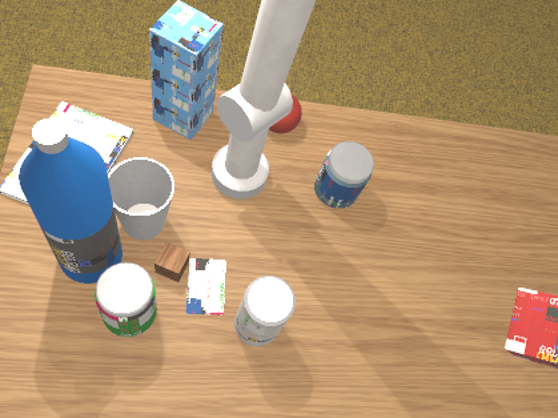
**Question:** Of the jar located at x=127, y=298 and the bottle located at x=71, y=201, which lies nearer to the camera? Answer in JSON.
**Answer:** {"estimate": "bottle"}

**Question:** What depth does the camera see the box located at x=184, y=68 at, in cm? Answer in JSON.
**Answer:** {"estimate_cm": 75.3}

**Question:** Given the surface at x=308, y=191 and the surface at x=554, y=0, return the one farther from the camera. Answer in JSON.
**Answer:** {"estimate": "surface at x=554, y=0"}

